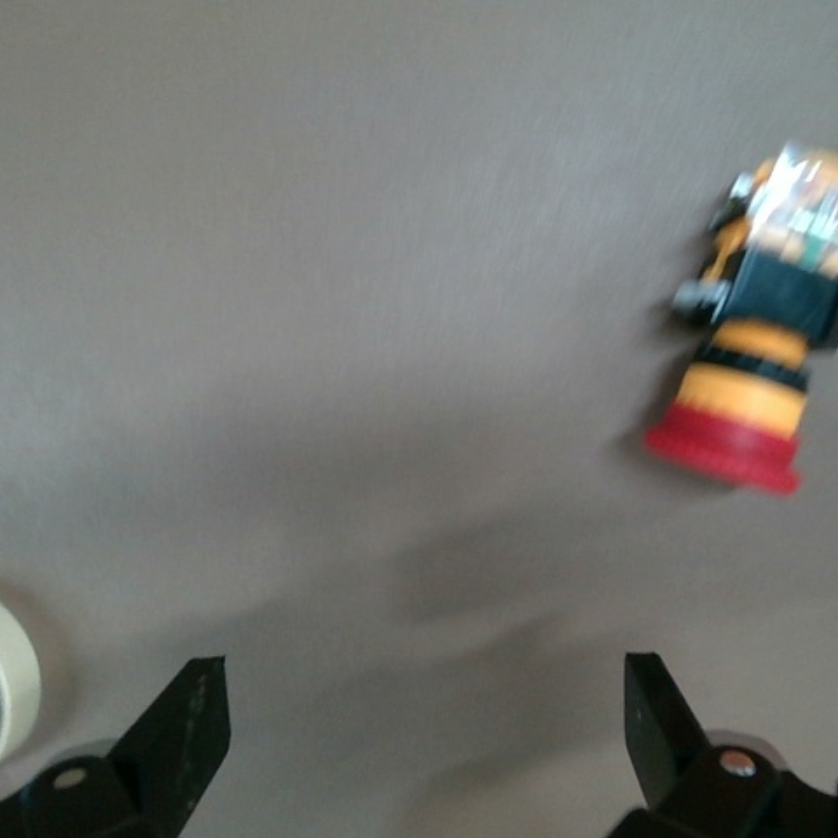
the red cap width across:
1.3 cm.
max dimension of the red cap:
3.2 cm.
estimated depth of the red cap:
15.4 cm.
